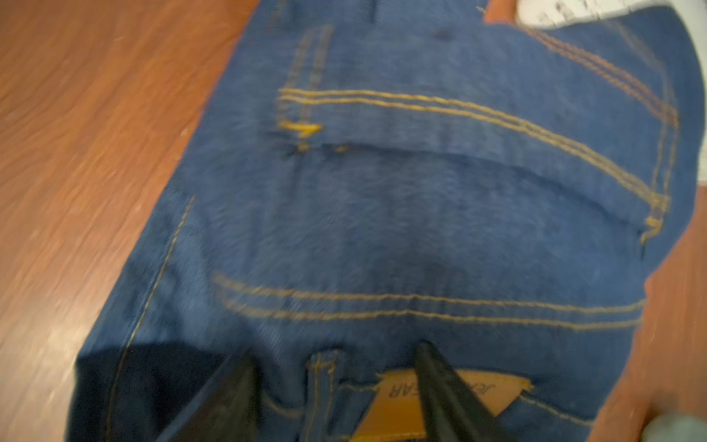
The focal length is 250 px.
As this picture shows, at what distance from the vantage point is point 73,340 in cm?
11.8

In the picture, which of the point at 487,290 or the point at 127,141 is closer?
the point at 487,290

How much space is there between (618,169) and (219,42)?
20.6cm

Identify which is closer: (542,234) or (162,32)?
(542,234)

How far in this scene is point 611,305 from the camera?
10.0 cm

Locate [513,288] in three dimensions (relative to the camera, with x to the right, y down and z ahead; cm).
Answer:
(6.6, 2.6, 9.5)

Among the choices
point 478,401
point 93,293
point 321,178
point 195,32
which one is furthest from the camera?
point 195,32

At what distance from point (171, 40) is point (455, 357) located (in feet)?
0.691

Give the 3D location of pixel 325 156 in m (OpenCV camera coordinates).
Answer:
(-0.006, -0.020, 0.091)

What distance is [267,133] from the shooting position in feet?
0.299

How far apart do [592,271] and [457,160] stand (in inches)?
2.72

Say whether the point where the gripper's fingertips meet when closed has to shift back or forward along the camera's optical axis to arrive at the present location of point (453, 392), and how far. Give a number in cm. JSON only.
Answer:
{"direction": "back", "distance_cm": 2.5}

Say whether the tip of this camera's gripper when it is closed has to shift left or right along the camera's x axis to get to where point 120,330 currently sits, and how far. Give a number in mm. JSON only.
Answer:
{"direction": "left", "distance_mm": 104}

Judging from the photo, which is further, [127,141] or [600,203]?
[127,141]

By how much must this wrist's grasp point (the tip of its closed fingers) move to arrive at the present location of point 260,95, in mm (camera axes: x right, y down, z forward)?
(-30, -94, 0)

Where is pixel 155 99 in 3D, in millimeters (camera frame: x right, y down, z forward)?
(-102, -60, 136)

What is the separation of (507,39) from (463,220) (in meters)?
0.072

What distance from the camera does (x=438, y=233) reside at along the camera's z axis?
9.1 centimetres

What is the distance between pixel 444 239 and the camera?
9.1 cm

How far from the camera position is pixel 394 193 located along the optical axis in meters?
0.091

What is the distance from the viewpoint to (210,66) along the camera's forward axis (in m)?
0.146

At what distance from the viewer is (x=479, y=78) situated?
9.6cm

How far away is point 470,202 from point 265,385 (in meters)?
0.099

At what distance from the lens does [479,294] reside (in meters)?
0.094

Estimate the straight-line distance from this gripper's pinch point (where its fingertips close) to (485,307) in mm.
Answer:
59

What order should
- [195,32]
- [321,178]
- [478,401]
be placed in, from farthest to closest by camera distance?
1. [195,32]
2. [321,178]
3. [478,401]

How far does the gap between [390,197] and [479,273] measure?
4.4cm
